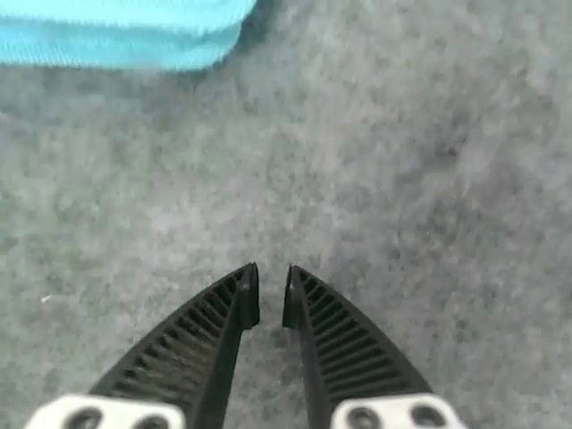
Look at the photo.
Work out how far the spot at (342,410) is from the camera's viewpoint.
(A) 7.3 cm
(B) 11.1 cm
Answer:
A
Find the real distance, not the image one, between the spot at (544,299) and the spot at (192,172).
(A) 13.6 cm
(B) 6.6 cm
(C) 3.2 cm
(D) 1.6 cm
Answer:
A
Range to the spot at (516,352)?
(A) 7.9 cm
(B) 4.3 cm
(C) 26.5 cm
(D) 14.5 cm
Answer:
D
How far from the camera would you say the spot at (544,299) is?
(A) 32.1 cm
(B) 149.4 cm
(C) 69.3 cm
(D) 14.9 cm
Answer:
D
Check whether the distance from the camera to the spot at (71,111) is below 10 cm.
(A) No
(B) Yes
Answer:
A
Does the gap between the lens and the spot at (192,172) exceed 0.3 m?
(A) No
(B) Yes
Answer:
A
